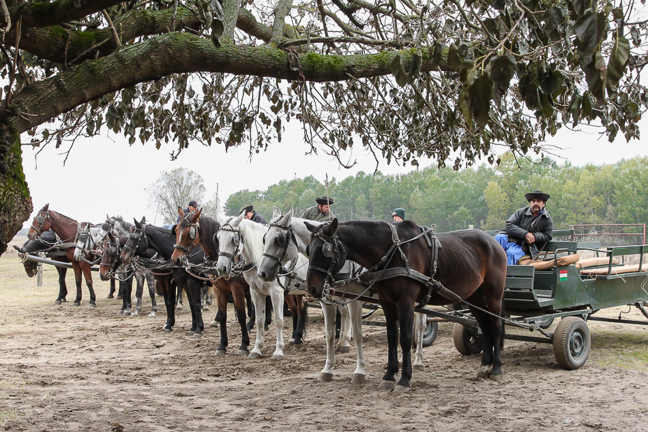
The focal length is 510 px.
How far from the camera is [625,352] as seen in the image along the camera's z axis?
7.09 metres

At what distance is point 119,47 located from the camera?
414 centimetres

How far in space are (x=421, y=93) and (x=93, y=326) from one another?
857cm

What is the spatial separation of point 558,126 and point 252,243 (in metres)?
4.36

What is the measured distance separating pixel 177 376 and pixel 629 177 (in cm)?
4125

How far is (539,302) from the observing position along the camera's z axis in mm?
6059

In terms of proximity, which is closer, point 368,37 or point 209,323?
point 368,37

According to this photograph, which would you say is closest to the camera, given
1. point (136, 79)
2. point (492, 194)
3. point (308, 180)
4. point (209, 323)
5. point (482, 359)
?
point (136, 79)

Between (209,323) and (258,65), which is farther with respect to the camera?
(209,323)

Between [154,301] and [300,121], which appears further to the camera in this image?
[154,301]

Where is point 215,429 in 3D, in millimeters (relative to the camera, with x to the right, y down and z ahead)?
(-929, 1823, 4332)

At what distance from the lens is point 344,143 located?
7254mm

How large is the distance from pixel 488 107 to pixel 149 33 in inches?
154

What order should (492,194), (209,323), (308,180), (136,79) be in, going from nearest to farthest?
(136,79)
(209,323)
(308,180)
(492,194)

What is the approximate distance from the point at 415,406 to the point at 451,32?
11.3 feet

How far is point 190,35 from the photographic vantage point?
13.5 ft

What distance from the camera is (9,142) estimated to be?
11.5 feet

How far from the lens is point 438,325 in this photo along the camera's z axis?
32.5 feet

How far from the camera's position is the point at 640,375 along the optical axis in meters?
5.81

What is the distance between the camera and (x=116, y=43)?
421 centimetres

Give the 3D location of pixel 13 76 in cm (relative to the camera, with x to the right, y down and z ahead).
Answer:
(-214, -96, 349)

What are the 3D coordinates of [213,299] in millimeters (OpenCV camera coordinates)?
(-3450, 2590, 15789)

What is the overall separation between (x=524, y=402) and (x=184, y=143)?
5441 millimetres
